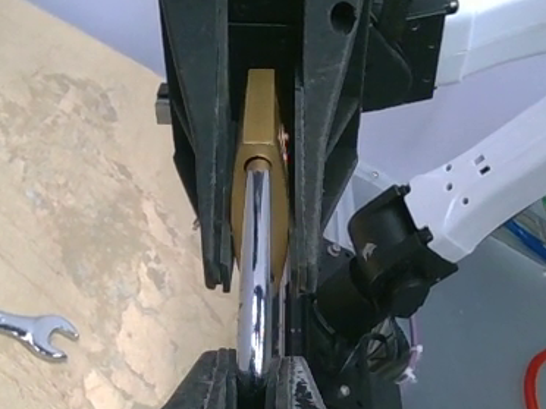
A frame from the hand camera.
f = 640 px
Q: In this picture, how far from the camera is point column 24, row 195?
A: approximately 497 millimetres
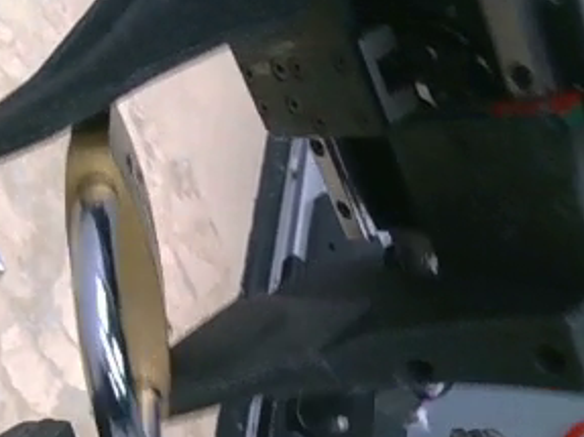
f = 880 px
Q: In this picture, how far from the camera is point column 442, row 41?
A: approximately 193 millimetres
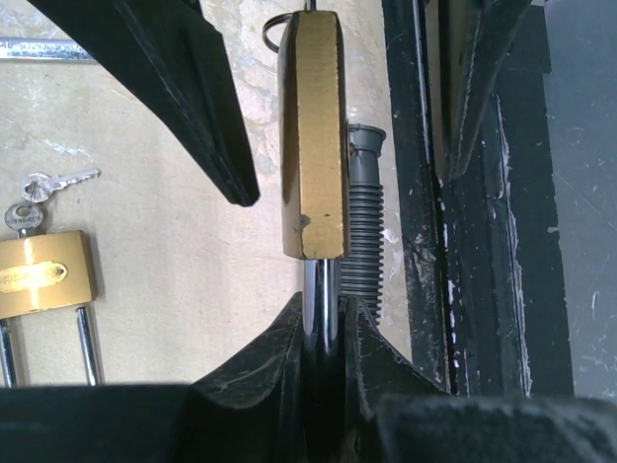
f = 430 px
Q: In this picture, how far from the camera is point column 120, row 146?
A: approximately 302 millimetres
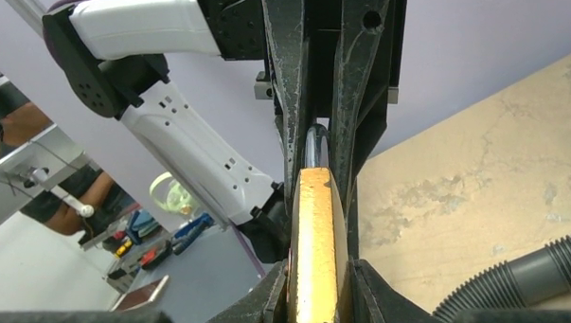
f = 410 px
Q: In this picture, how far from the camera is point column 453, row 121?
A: approximately 705 millimetres
